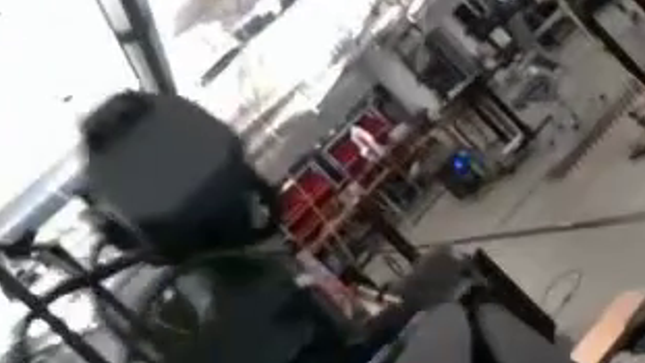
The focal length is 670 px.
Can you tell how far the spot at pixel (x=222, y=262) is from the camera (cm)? About 30.6 cm.
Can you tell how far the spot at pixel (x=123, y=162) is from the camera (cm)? About 30.1 cm.
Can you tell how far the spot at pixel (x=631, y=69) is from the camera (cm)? About 426.5 cm.
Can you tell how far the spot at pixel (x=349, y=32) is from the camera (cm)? About 469.9 cm.
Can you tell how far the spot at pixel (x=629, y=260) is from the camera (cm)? About 295.3 cm.
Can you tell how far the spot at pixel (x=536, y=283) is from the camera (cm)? About 365.3 cm.
